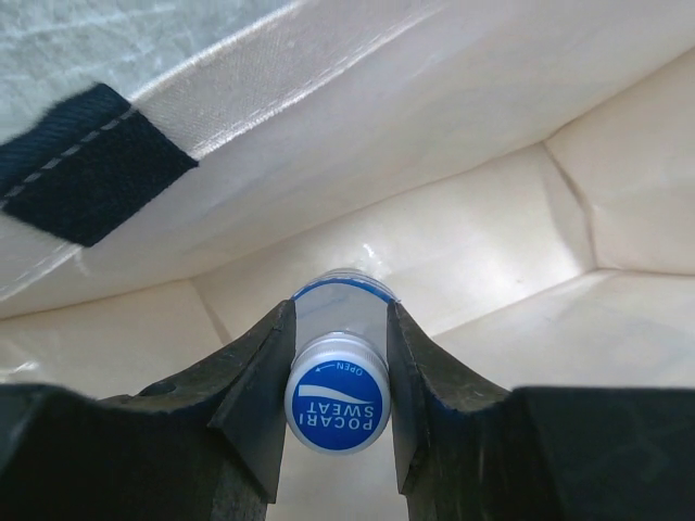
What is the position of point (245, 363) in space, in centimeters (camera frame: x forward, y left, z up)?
(9.0, 2.3, -2.2)

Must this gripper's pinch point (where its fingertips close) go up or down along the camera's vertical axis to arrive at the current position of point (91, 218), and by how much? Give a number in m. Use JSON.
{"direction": "up", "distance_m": 0.029}

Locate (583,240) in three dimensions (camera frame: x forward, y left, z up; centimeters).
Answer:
(35.0, -18.8, 1.5)

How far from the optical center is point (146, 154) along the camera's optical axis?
10.5 centimetres

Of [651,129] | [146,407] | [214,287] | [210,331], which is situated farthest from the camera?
[214,287]

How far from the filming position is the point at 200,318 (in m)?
0.30

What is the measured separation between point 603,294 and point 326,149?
0.25m

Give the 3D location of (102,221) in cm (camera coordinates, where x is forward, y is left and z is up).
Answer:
(11.1, 6.6, 1.0)

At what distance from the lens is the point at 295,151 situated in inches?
5.84

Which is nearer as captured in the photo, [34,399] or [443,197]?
[34,399]

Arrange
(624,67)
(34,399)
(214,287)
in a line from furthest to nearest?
(214,287) → (624,67) → (34,399)

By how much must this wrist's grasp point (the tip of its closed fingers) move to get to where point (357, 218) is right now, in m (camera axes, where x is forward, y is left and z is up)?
(0.204, -0.007, 0.051)

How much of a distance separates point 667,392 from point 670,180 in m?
0.25

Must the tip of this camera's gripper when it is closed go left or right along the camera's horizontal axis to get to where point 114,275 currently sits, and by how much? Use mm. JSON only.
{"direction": "left", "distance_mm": 76}

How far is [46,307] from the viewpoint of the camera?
13.4 centimetres

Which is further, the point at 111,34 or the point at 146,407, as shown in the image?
the point at 111,34

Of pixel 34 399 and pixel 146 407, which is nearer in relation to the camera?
pixel 34 399

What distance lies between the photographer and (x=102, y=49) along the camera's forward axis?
1.133 ft

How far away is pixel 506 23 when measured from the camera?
0.14 meters

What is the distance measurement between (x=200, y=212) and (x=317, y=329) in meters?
0.06

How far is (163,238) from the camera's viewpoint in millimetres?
140

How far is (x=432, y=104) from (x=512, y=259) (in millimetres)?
207

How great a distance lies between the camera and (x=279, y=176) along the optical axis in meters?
0.16

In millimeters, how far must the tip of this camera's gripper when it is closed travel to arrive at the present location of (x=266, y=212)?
86

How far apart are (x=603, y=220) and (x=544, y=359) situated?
11.6 cm

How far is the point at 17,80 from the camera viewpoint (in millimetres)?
342

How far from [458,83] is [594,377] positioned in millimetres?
174
